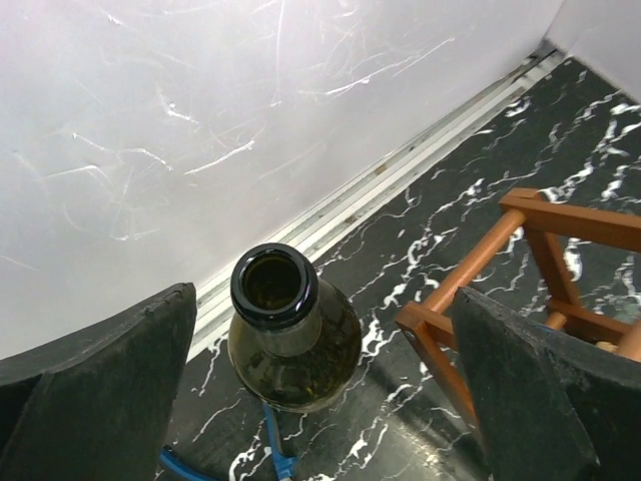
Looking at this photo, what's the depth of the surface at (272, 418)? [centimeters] 38.5
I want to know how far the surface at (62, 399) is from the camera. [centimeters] 7.7
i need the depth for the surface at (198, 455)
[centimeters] 37.9
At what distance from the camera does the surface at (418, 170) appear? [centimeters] 50.8
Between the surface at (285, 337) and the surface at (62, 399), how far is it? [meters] 0.088
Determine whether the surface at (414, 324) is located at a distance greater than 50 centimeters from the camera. No.
